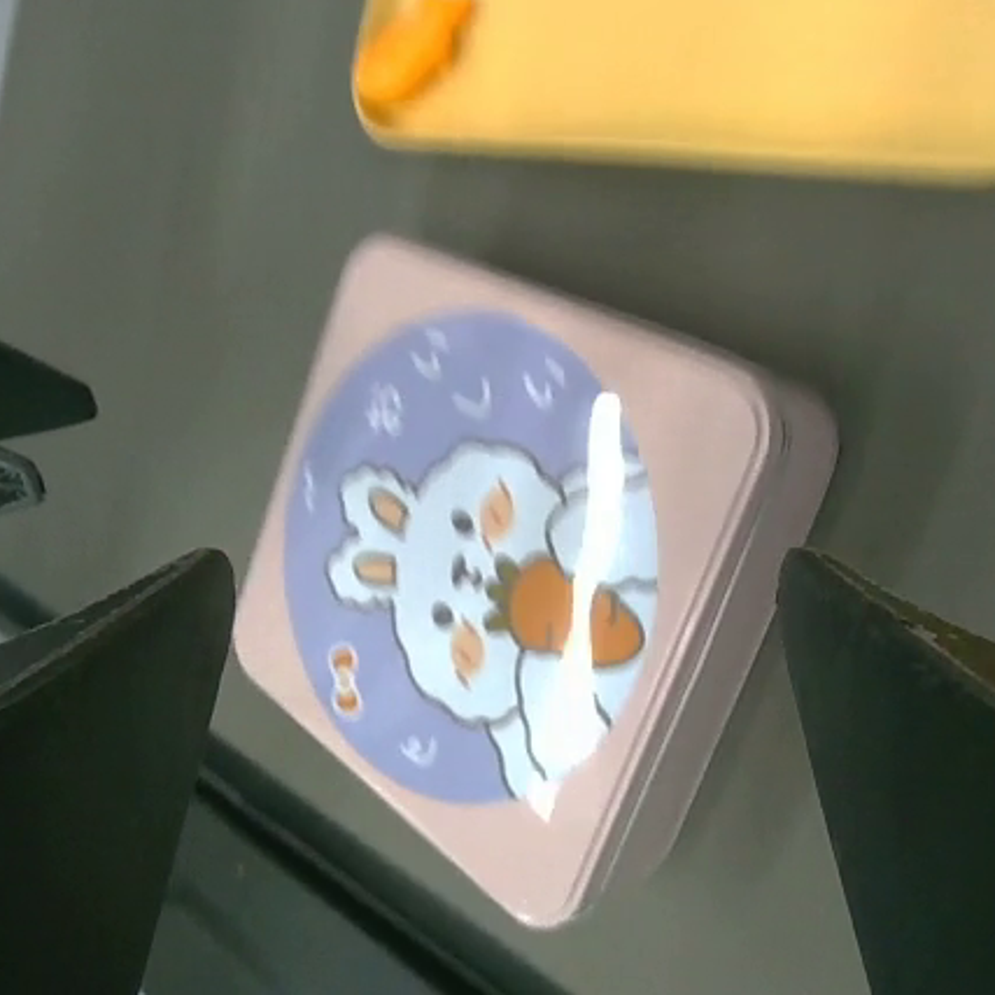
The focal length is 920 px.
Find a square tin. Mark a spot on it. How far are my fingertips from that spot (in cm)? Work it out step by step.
Where the fingertips would meet: at (503, 567), depth ≈ 14.9 cm
Square tin: at (544, 499), depth ≈ 27.7 cm
Ahead = object depth - fingertip depth = 27.7 - 14.9 = 12.8 cm
Right of the fingertips ≈ 0.9 cm
Down from the fingertips ≈ -0.3 cm
Total distance = √(ahead² + right² + down²) = √(12.8² + 0.9² + (-0.3)²) = 12.8 cm
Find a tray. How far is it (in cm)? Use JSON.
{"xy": [856, 26], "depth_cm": 29.0}
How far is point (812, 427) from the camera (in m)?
0.270
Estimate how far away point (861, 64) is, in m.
0.288
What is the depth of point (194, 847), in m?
0.467
